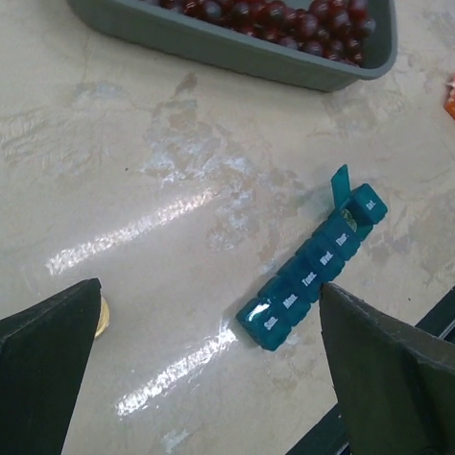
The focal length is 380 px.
Looking at the image, how far left or right of the fingertips is the fruit tray at column 119, row 15?
a) right by 7.6cm
b) left by 7.6cm
=> b
Looking at the image, how far left or right of the fingertips is the teal pill-organiser strip at column 285, row 299?
a) left by 5.7cm
b) right by 5.7cm
=> b
Please estimate how far the teal pill-organiser strip at column 285, row 299 lies ahead of the gripper tips along its pointing axis.
a) 28.0cm
b) 8.5cm
c) 4.7cm
d) 15.5cm
=> b
Compute the distance along the gripper's forward axis from the finger tips to the fruit tray at column 119, row 15.
a) 7.6cm
b) 13.4cm
c) 23.7cm
=> c
